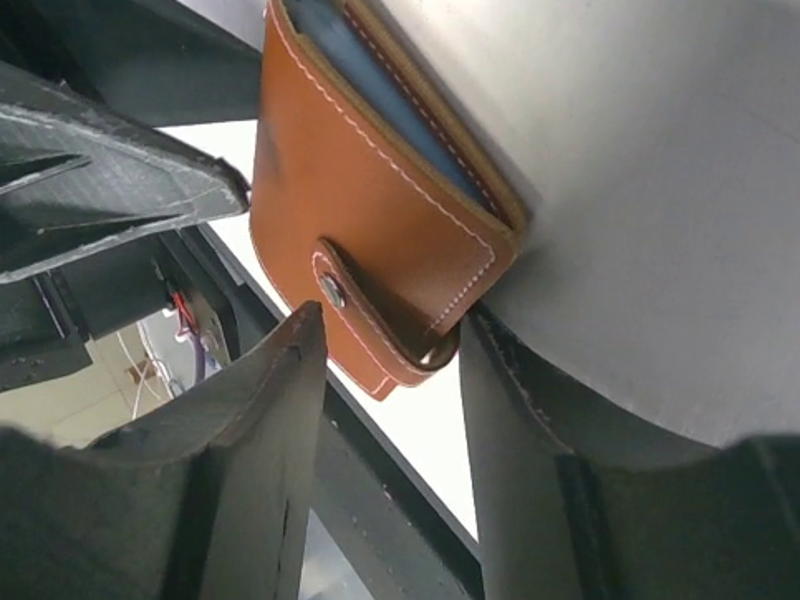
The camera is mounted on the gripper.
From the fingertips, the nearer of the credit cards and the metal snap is the metal snap.
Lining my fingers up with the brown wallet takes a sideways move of 9 mm to the left.
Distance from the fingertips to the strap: 9 mm.
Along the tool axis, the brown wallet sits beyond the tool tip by 9 mm.
